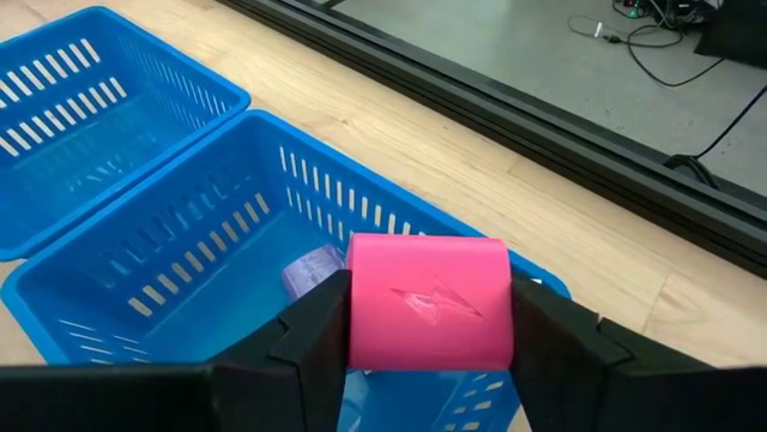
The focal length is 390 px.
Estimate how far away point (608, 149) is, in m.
0.211
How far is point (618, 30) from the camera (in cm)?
182.8
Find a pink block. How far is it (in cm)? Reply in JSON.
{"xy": [428, 299], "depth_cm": 9.3}
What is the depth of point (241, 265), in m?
0.189
